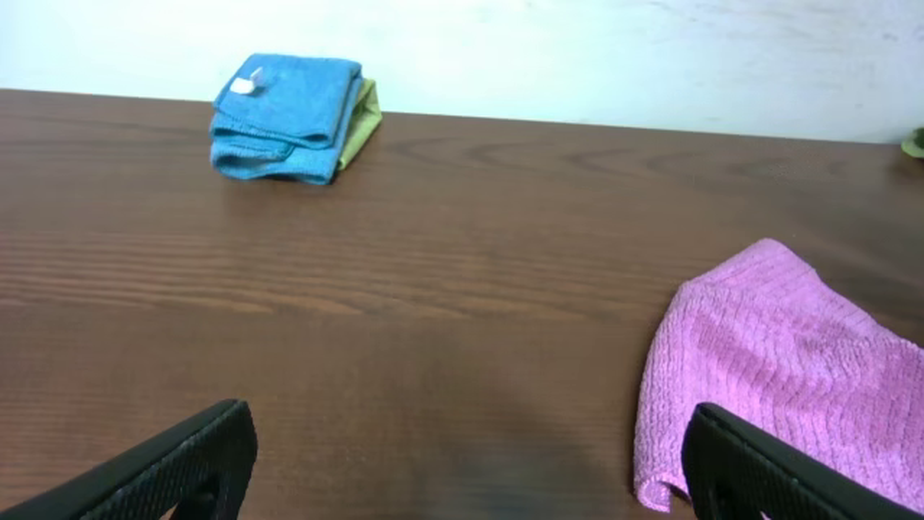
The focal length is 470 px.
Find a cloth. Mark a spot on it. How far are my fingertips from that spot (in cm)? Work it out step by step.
Where the fingertips would meet: pixel (460, 427), depth ≈ 9.5 cm
Cloth: pixel (280, 124), depth ≈ 43.4 cm
Forward = object depth − fingertip depth = 43.4 − 9.5 = 33.9 cm
Right of the fingertips ≈ -17.0 cm
Down from the fingertips ≈ -16.0 cm
Total distance = √(forward² + right² + down²) = √(33.9² + (-17.0)² + (-16.0)²) = 41.2 cm
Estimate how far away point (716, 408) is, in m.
0.088
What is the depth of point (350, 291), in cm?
34.5
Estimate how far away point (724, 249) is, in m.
0.421
